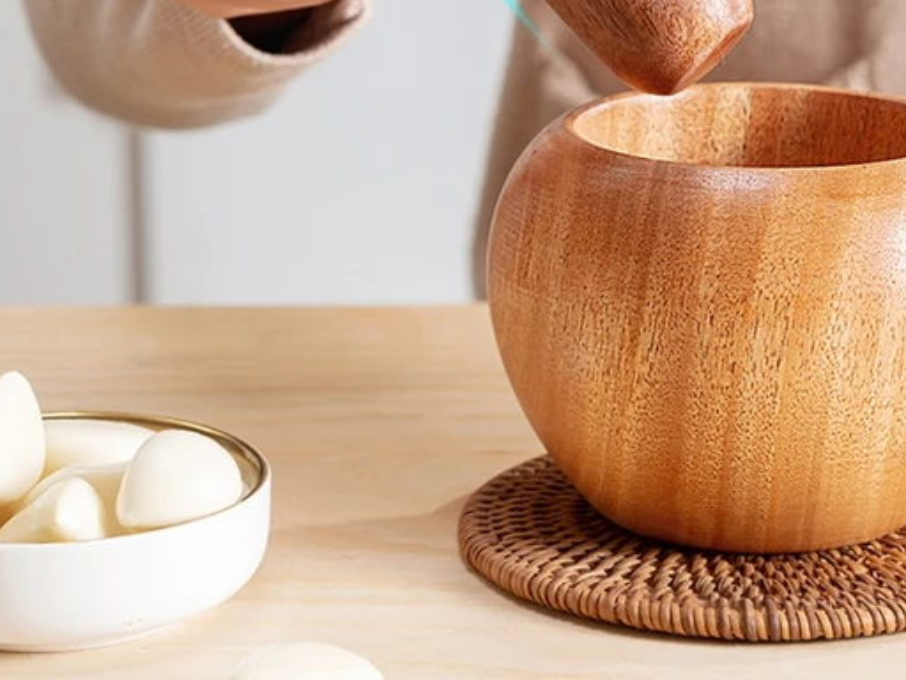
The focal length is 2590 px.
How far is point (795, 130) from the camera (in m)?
0.626
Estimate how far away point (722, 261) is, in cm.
52.9
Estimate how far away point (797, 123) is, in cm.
62.6
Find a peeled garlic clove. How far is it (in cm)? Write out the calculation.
Pixel: (305, 663)
Edges: (238, 664), (376, 668)
Size in pixels = sqrt((376 - 238)**2 + (668 - 664)**2) = 138 px
True size ~ 2.6 cm
Depth = focal length * true size / size in pixels = 2590 * 2.6 / 138 = 48.8 cm
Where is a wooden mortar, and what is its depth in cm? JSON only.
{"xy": [760, 309], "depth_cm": 52.8}
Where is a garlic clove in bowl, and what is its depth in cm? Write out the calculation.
Pixel: (177, 480)
Edges: (117, 503), (234, 461)
Size in pixels = sqrt((234 - 117)**2 + (503 - 461)**2) = 124 px
True size ~ 2.5 cm
Depth = focal length * true size / size in pixels = 2590 * 2.5 / 124 = 52.2 cm
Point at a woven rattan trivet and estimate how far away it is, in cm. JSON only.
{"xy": [752, 585], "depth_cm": 54.4}
